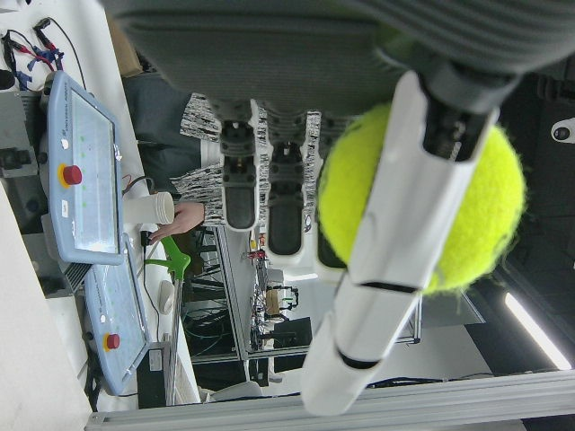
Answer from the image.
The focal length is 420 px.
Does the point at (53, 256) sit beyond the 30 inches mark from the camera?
no

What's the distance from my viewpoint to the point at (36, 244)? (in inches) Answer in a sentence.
Measured from the camera, the point at (36, 244) is 24.5 inches away.

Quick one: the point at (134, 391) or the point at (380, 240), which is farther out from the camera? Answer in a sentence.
From the camera's viewpoint, the farther of the point at (380, 240) and the point at (134, 391) is the point at (134, 391).

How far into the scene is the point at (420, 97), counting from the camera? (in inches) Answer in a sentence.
The point at (420, 97) appears at a camera distance of 2.8 inches.

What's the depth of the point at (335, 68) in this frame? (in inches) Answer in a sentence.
The distance from the camera to the point at (335, 68) is 3.2 inches.

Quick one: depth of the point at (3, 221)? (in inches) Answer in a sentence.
The depth of the point at (3, 221) is 19.5 inches.

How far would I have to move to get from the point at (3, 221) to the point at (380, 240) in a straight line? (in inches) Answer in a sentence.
The 3D distance between the point at (3, 221) and the point at (380, 240) comes to 21.6 inches.

